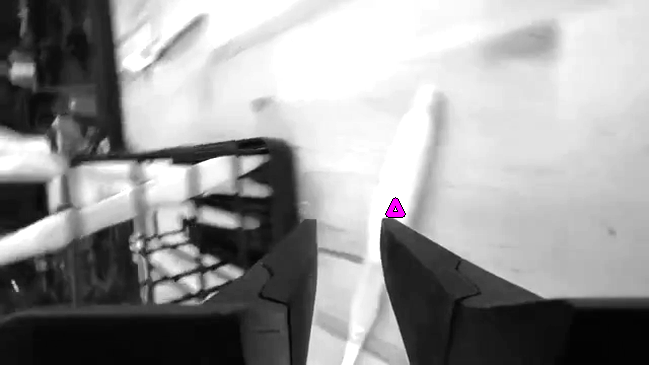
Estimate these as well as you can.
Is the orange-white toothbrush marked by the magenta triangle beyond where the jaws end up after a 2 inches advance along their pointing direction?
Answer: No.
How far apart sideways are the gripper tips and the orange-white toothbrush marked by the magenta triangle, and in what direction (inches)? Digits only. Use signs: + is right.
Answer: 0.7
